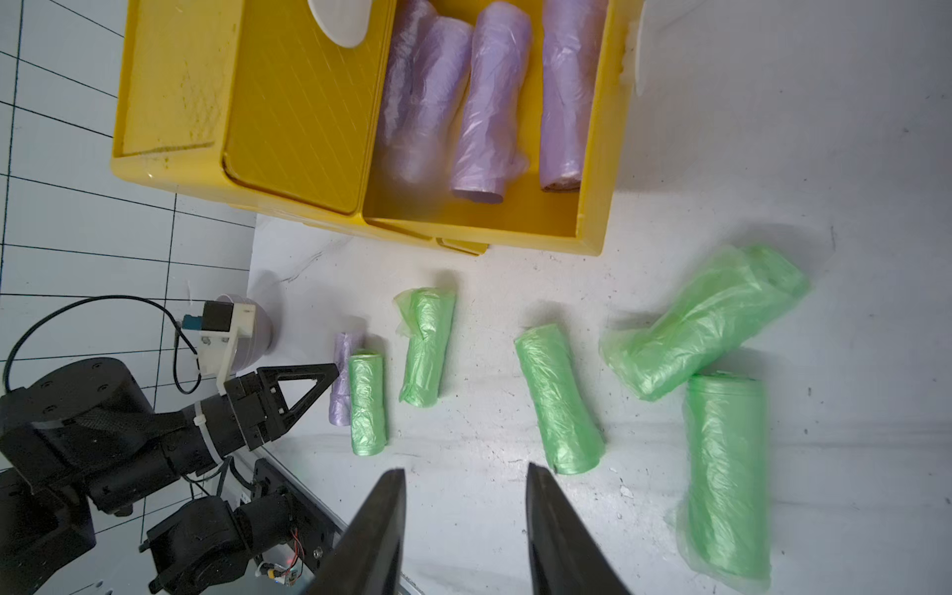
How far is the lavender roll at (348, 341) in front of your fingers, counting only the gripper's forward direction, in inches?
Approximately 10.7 inches
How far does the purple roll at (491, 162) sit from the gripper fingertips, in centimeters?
Approximately 16.7 centimeters
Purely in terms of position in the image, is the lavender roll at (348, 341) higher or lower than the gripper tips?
Higher
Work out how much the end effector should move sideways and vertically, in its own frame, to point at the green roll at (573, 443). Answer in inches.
3.0 inches to the right, then 4.3 inches down
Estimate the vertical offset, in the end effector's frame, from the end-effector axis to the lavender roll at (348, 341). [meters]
0.135 meters down
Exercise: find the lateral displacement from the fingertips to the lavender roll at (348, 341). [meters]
0.142 meters to the left
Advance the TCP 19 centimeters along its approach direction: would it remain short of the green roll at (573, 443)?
No
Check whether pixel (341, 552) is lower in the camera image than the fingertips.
Yes
